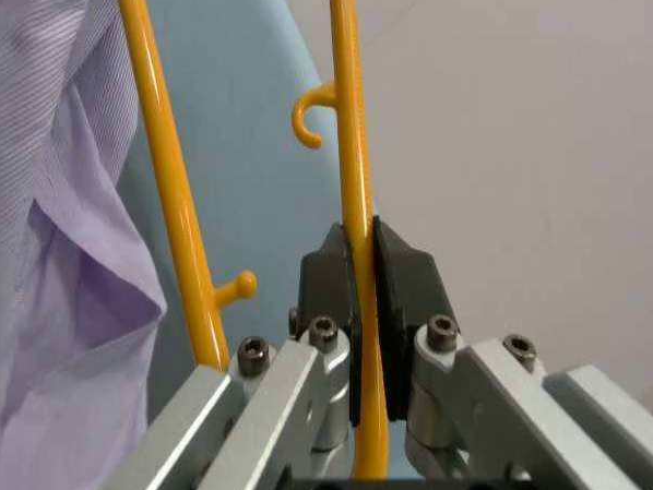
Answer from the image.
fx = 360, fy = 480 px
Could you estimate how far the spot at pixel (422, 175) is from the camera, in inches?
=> 26.8
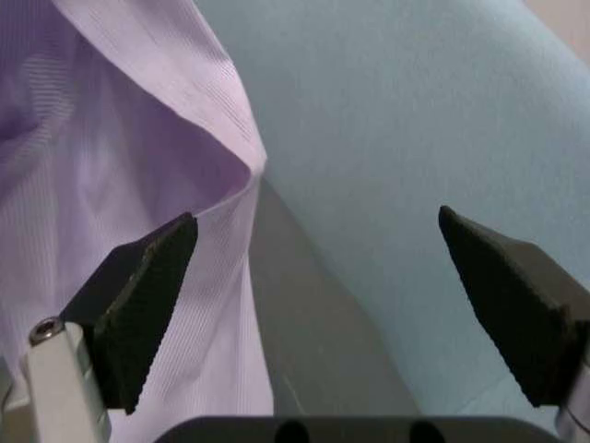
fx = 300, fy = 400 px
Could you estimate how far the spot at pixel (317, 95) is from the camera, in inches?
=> 18.0
